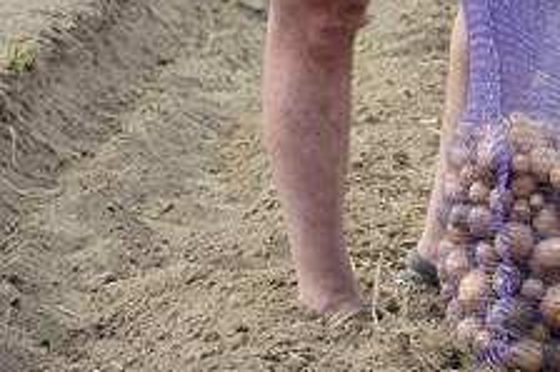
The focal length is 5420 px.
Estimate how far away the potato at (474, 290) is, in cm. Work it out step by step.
Endpoints: (474, 268), (474, 310)
Actual span: about 6.3 cm
Span in pixels = 310 - 268 = 42 px
Depth = focal length * actual span / span in pixels = 5420 * 6.3 / 42 = 813.0 cm
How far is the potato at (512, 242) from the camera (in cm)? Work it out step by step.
Endpoints: (494, 242), (534, 242)
Actual span: about 6.0 cm
Span in pixels = 534 - 494 = 40 px
Depth = focal length * actual span / span in pixels = 5420 * 6.0 / 40 = 813.0 cm
